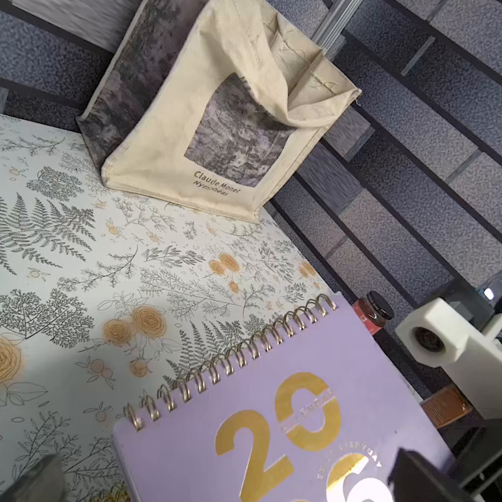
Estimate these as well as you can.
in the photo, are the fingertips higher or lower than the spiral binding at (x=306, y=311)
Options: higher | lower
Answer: lower
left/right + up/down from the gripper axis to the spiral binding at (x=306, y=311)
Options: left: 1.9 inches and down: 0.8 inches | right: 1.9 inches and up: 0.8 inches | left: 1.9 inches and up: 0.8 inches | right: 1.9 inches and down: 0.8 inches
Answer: right: 1.9 inches and down: 0.8 inches
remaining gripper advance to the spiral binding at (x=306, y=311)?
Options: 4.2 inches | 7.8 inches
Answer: 4.2 inches
